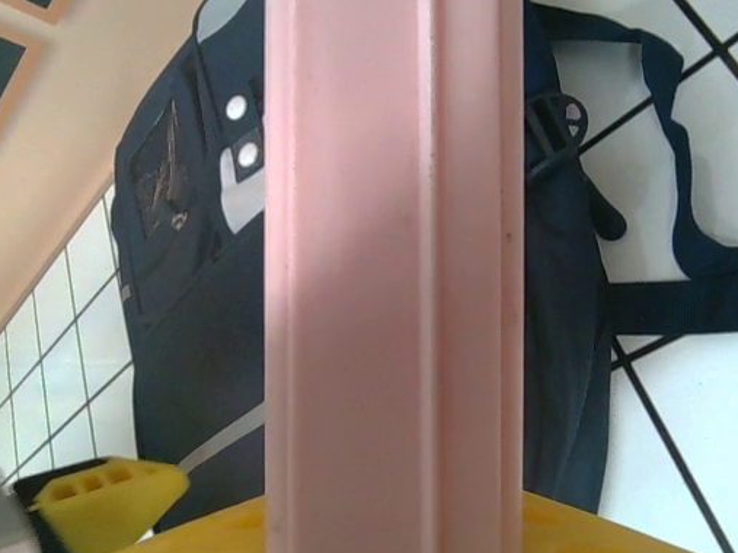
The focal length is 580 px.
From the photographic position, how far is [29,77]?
0.526m

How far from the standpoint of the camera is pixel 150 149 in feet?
1.430

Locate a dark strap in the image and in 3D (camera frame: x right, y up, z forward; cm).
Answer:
(728, 301), at (14.7, -1.0, 23.1)

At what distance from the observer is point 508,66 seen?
64 mm

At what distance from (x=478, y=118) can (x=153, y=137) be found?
0.421 meters

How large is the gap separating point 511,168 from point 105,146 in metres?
0.633

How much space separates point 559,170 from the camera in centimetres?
24.2

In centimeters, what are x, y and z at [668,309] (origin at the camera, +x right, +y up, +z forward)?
(13.1, -1.4, 24.7)

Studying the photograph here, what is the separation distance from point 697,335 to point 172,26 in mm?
487

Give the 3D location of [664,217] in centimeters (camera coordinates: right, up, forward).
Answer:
(13.2, 2.6, 25.5)

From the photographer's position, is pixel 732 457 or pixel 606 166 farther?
pixel 606 166

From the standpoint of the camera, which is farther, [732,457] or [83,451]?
[83,451]

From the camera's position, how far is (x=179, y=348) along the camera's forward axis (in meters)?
0.347

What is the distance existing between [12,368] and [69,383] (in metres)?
0.177

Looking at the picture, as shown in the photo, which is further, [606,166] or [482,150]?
[606,166]

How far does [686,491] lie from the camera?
232 millimetres

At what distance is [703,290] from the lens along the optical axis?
0.238 meters

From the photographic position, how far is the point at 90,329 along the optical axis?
60.8 cm
